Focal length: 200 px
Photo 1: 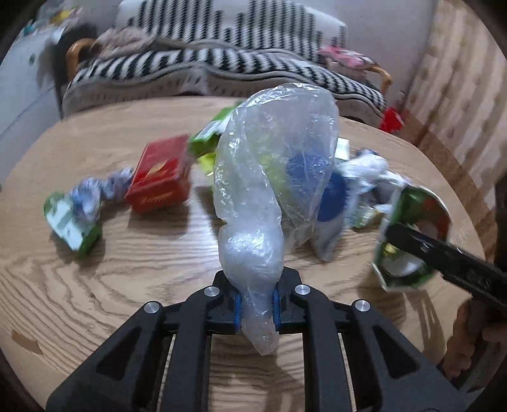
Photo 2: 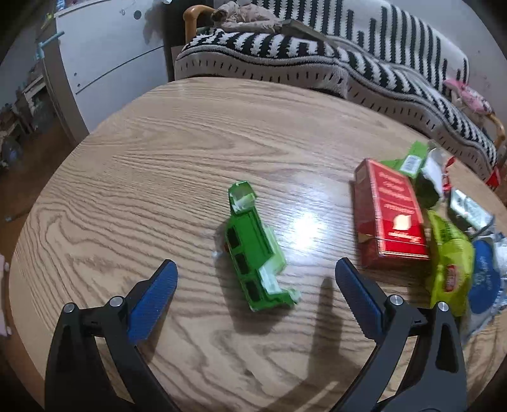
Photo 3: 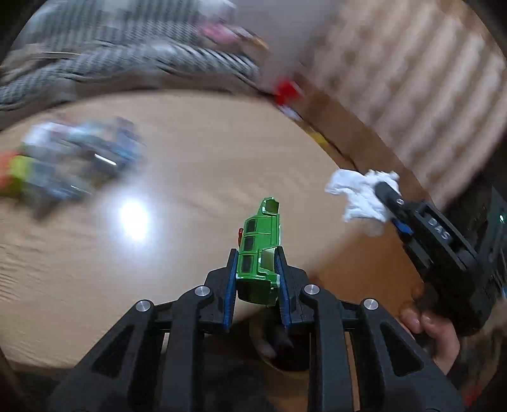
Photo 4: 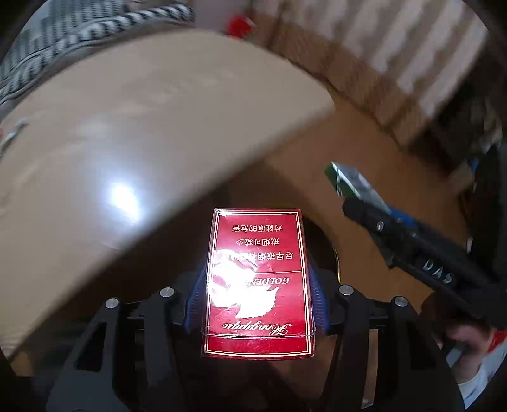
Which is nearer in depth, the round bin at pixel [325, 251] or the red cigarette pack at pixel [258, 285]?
the red cigarette pack
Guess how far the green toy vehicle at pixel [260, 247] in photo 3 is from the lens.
11 cm
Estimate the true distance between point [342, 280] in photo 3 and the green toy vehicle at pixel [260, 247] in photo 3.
90 cm
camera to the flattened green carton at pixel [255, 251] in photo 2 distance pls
10 cm
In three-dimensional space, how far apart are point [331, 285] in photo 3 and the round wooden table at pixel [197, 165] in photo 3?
78 cm
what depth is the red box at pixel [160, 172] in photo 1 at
14 cm
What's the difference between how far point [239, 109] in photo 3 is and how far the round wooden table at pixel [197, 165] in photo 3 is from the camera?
20 cm
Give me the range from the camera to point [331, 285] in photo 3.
78 cm
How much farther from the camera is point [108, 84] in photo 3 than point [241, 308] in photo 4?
43 cm
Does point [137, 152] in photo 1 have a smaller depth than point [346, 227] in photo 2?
no
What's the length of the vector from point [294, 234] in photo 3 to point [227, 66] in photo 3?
92 cm
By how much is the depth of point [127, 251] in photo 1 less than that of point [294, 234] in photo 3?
16 cm
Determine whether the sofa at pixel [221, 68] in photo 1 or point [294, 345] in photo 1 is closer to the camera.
point [294, 345] in photo 1
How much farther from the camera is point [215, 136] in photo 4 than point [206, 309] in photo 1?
10 cm
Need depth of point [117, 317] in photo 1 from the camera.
10 cm
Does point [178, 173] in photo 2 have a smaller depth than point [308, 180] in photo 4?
yes
